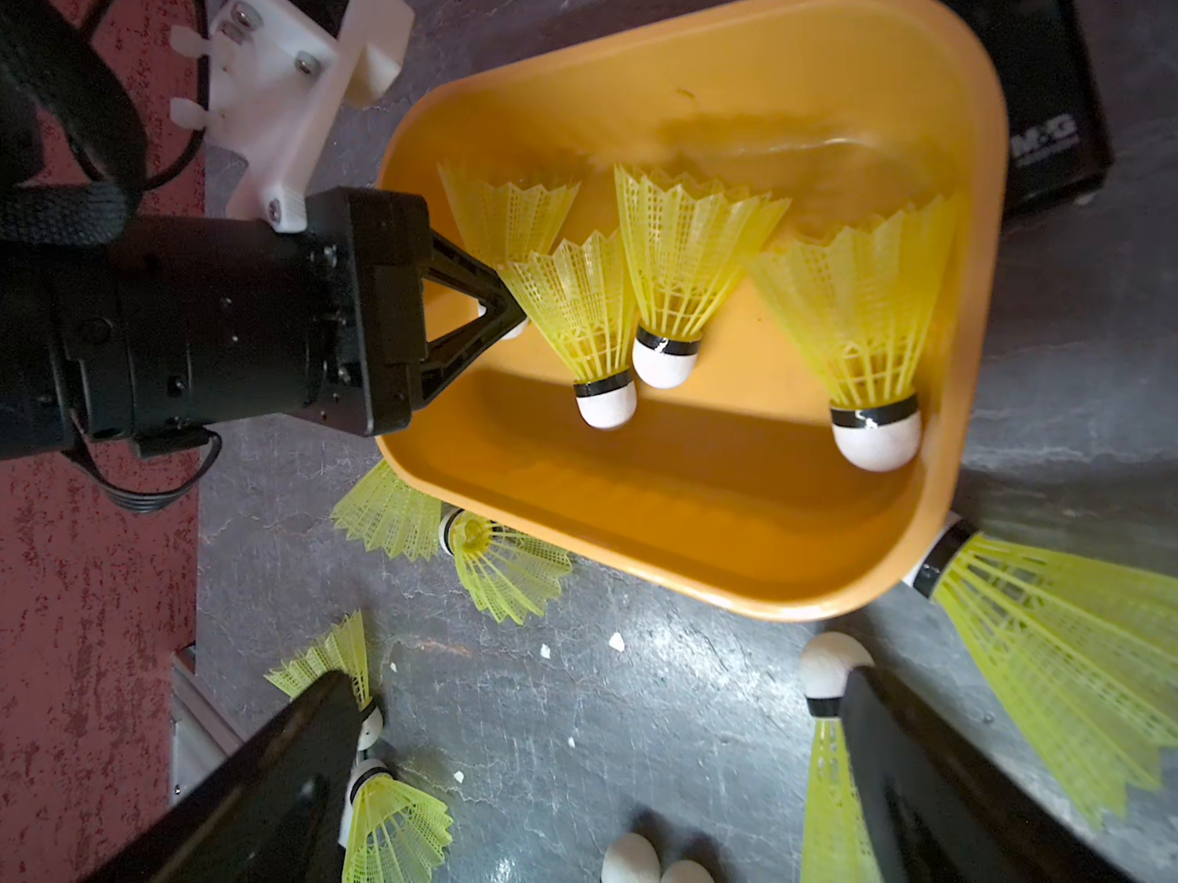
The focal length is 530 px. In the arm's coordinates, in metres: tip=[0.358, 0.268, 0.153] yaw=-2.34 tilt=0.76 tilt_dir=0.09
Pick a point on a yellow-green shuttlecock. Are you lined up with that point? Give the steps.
Yellow-green shuttlecock: at (511, 567)
Going straight down, the gripper lands at: (748, 589)
Error right in the picture ≈ -0.144 m
Error up in the picture ≈ -0.029 m, ignoring height (the point only appears above the landing spot because of the viewpoint)
Picture right, in the arm's axes = (cos(yaw), sin(yaw)) = (cos(-2.34), sin(-2.34)) = (-0.696, -0.718)
Picture up, in the arm's axes = (-sin(yaw), cos(yaw)) = (0.718, -0.696)
Move = error right × picture right + error up × picture up = -0.144 × (-0.696, -0.718) + (-0.029) × (0.718, -0.696) = (0.079, 0.124) m
New position = tip + move = (0.358, 0.268) + (0.079, 0.124) = (0.437, 0.392) m
Length of the move = √(0.079² + 0.124²) = 0.147 m
Lined up (within 0.02 m)? 0.147 ≥ 0.02, so no
